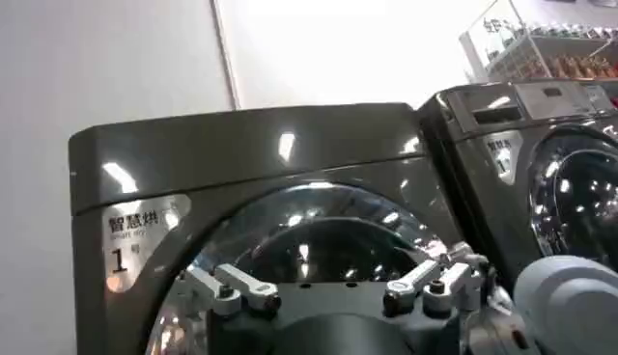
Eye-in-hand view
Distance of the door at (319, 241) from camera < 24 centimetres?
Nope.

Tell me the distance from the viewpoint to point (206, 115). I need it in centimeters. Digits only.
52.5

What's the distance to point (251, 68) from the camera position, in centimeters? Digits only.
147.9

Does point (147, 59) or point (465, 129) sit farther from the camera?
point (147, 59)

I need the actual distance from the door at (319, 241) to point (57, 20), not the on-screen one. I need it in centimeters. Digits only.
144.6

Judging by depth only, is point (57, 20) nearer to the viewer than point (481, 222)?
Nope.

